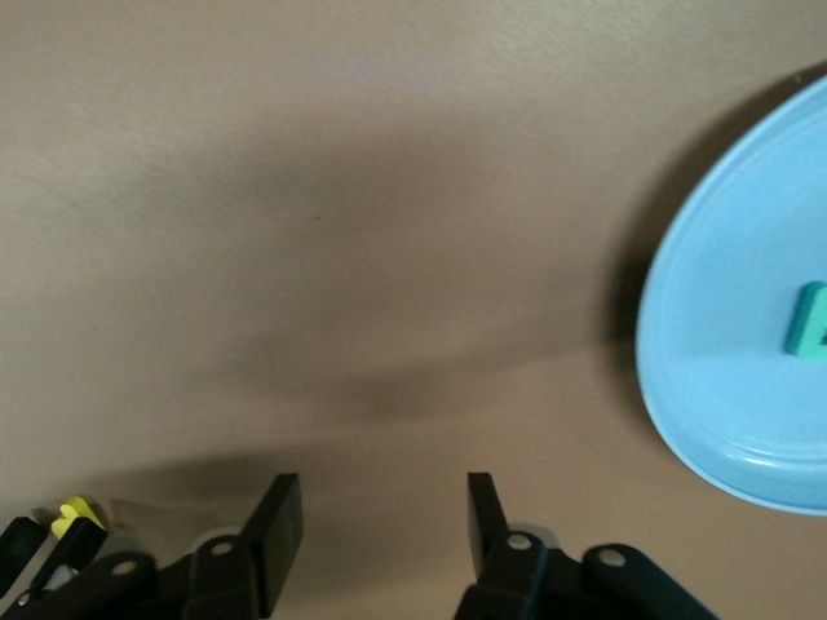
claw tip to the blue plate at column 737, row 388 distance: 17 cm
